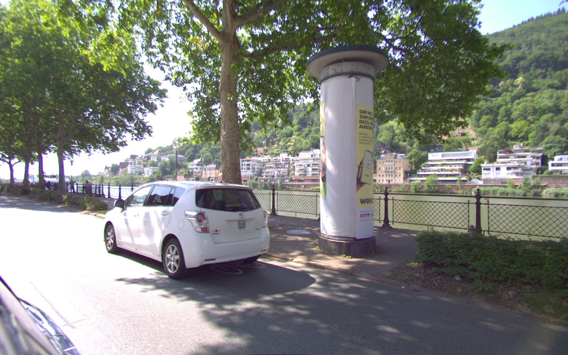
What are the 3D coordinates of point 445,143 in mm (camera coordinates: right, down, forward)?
(6198, -1209, 11020)

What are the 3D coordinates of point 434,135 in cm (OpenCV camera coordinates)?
(597, -153, 1140)

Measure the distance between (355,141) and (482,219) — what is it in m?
4.42

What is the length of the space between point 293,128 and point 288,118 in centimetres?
51

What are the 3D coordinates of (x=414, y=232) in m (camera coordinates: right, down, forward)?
(4.14, 1.66, 9.08)

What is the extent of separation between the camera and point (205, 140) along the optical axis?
12.5 meters

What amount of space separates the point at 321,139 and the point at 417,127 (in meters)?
5.78

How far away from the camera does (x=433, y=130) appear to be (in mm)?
11303

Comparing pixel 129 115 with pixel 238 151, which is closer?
pixel 238 151

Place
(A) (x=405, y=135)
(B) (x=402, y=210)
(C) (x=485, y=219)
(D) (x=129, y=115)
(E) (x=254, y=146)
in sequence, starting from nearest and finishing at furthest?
(C) (x=485, y=219), (B) (x=402, y=210), (A) (x=405, y=135), (E) (x=254, y=146), (D) (x=129, y=115)

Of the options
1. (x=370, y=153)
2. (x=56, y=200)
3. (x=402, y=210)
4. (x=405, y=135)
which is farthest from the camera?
(x=56, y=200)

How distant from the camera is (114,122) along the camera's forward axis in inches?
1376

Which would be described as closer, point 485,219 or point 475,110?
point 485,219

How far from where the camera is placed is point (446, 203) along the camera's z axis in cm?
835

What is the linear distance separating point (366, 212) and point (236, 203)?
10.6ft

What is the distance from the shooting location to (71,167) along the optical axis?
32.5 meters

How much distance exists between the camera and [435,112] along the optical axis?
410 inches

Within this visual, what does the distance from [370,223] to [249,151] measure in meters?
8.40

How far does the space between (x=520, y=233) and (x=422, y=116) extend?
4862 millimetres

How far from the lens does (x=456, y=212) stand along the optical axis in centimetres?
814

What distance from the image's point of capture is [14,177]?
53.6 m

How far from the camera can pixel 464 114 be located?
10.4m

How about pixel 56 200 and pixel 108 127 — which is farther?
pixel 108 127
